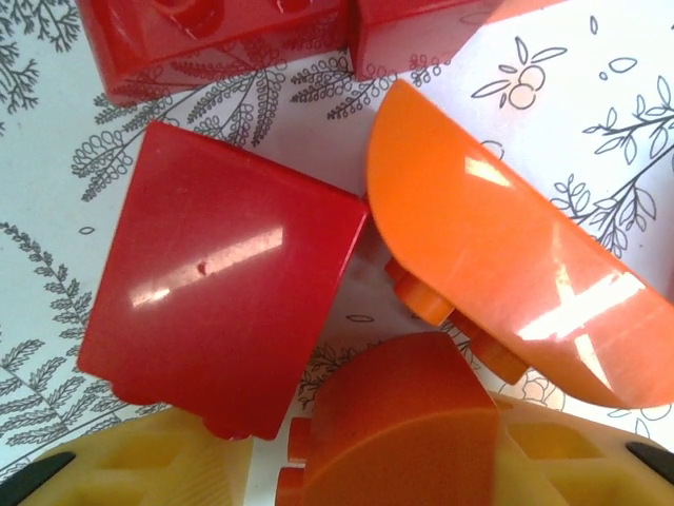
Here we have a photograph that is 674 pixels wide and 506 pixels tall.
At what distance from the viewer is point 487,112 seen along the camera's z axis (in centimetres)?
8.2

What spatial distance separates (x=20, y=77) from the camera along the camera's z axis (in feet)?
0.27

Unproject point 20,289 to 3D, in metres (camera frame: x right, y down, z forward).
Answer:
(-0.071, 0.008, 0.090)

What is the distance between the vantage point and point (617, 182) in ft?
0.28

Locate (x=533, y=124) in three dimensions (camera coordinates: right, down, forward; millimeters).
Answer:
(39, -26, 83)

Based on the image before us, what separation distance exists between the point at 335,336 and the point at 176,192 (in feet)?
0.16

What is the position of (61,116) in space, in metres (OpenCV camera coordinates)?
(-0.058, -0.028, 0.084)

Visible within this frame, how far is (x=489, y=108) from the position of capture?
82 mm

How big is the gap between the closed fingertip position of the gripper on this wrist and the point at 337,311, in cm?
2.2

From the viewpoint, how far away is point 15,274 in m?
0.09

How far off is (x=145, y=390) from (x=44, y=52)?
0.234 ft

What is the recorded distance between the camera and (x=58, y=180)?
3.39 inches

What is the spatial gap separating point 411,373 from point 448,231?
0.105 feet

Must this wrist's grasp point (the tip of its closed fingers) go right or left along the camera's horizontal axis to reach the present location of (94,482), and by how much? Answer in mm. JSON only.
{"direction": "left", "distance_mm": 37}

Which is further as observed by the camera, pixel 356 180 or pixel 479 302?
pixel 356 180

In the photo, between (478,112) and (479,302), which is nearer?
(479,302)

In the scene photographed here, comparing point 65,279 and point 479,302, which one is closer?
point 479,302

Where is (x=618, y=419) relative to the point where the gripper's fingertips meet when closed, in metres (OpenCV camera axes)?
(0.063, 0.004, 0.000)

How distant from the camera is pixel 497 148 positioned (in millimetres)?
84

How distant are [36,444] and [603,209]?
0.14 metres

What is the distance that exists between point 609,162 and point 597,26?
0.087 ft

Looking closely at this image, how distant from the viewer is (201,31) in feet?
0.21

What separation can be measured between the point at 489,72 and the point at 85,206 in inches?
3.47

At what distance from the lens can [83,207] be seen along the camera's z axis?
87 mm
